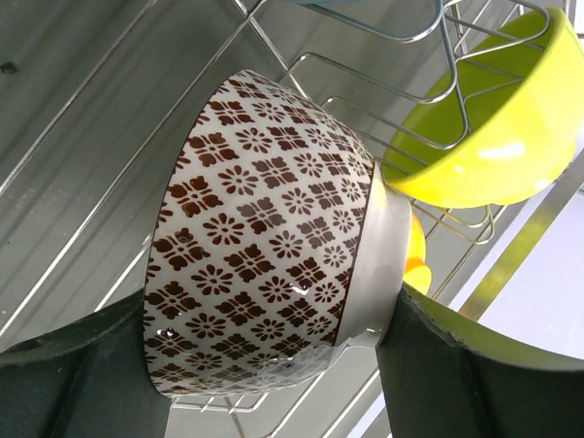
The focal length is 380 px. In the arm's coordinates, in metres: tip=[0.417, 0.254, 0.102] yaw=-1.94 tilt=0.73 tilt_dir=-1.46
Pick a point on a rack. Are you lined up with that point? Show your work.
Rack: pixel (448, 4)
Spot straight below the gripper: (188, 197)
Gap right in the picture ≈ 0.171 m
Gap up in the picture ≈ 0.089 m
Picture right, in the arm's axes = (cos(yaw), sin(yaw)) = (cos(-1.94), sin(-1.94)) = (-0.361, -0.933)
Picture up, in the arm's axes = (-sin(yaw), cos(yaw)) = (0.933, -0.361)
Move = gap right × picture right + gap up × picture up = 0.171 × (-0.361, -0.933) + 0.089 × (0.933, -0.361) = (0.021, -0.192) m
New position = tip + move = (0.417, 0.254) + (0.021, -0.192) = (0.438, 0.062) m
Length of the move = √(0.021² + (-0.192)²) = 0.193 m
Lined up (within 0.02 m)? 0.193 ≥ 0.02, so no
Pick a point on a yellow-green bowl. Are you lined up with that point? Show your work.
Yellow-green bowl: pixel (524, 122)
Spot straight below the gripper: (188, 197)
Gap right in the picture ≈ 0.103 m
Gap up in the picture ≈ 0.050 m
Picture right, in the arm's axes = (cos(yaw), sin(yaw)) = (cos(-1.94), sin(-1.94)) = (-0.361, -0.933)
Picture up, in the arm's axes = (-sin(yaw), cos(yaw)) = (0.933, -0.361)
Move = gap right × picture right + gap up × picture up = 0.103 × (-0.361, -0.933) + 0.050 × (0.933, -0.361) = (0.009, -0.114) m
New position = tip + move = (0.417, 0.254) + (0.009, -0.114) = (0.426, 0.140) m
Length of the move = √(0.009² + (-0.114)²) = 0.114 m
Lined up (within 0.02 m)? 0.114 ≥ 0.02, so no
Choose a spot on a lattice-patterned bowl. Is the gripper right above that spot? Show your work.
Lattice-patterned bowl: pixel (278, 255)
Spot straight below the gripper: (188, 197)
Gap right in the picture ≈ -0.031 m (measured parallel to the ground, though from here the point appears right of the landing spot)
Gap up in the picture ≈ 0.046 m (measured parallel to the ground, though from here the point appears below the landing spot)
Picture right, in the arm's axes = (cos(yaw), sin(yaw)) = (cos(-1.94), sin(-1.94)) = (-0.361, -0.933)
Picture up, in the arm's axes = (-sin(yaw), cos(yaw)) = (0.933, -0.361)
Move = gap right × picture right + gap up × picture up = -0.031 × (-0.361, -0.933) + 0.046 × (0.933, -0.361) = (0.054, 0.012) m
New position = tip + move = (0.417, 0.254) + (0.054, 0.012) = (0.471, 0.266) m
Length of the move = √(0.054² + 0.012²) = 0.055 m
Lined up (within 0.02 m)? 0.055 ≥ 0.02, so no
